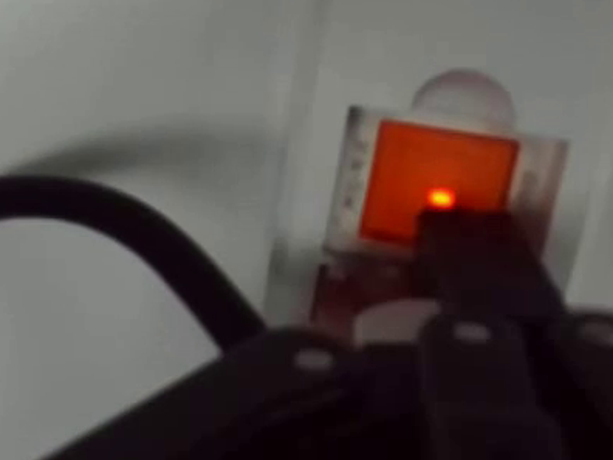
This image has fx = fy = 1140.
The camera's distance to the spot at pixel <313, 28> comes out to 161 millimeters.
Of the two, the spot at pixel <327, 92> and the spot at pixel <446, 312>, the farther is the spot at pixel <327, 92>.
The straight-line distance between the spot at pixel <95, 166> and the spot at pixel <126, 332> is 34 millimeters.
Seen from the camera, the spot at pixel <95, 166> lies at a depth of 211 millimeters.
